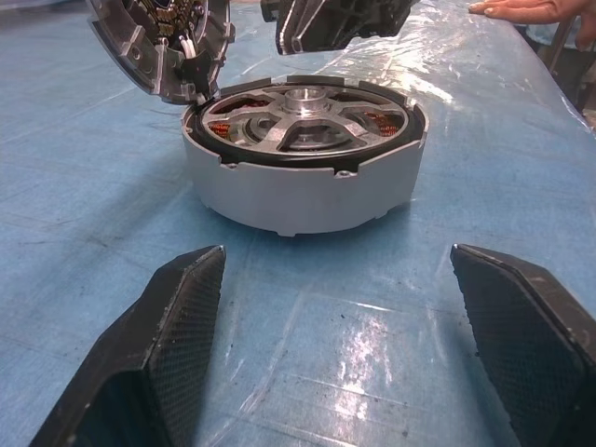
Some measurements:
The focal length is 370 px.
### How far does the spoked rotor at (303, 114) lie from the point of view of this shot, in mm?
141 mm

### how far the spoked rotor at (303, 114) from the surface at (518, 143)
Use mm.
131 mm

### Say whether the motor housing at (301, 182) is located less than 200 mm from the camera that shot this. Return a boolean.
True

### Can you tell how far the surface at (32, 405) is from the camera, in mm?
88 mm

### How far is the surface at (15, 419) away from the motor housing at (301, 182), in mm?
92 mm

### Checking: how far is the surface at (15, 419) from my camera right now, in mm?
85 mm

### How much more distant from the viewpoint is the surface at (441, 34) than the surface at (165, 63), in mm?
280 mm

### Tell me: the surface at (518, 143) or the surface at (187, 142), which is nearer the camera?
The surface at (187, 142)

